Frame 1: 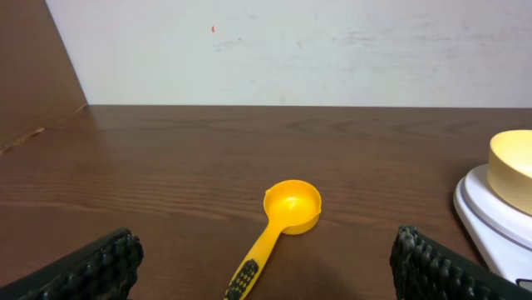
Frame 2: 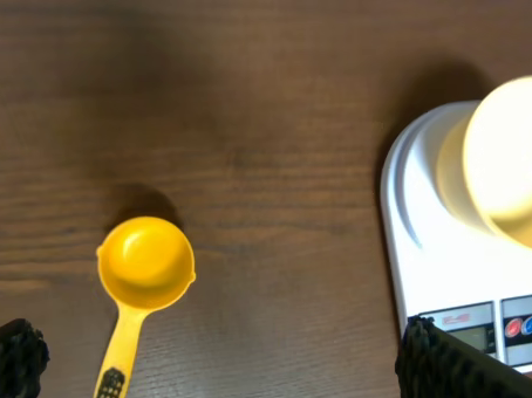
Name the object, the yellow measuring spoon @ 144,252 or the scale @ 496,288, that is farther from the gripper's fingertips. the scale
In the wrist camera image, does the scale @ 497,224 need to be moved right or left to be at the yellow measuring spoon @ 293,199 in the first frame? left
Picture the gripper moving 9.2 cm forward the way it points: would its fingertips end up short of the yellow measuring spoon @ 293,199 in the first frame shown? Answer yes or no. yes
